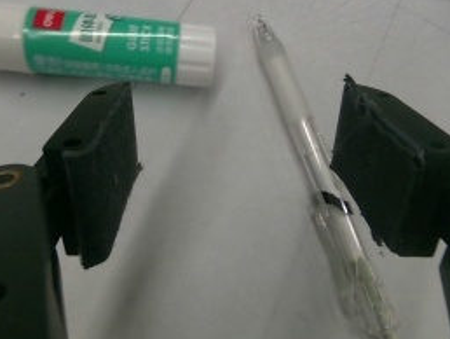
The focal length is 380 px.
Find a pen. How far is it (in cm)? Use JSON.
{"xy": [363, 299], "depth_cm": 15.0}
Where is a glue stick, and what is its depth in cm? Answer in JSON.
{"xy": [16, 37], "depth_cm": 13.7}
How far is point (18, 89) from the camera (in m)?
0.156
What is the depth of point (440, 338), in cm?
14.6
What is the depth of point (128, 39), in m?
0.141
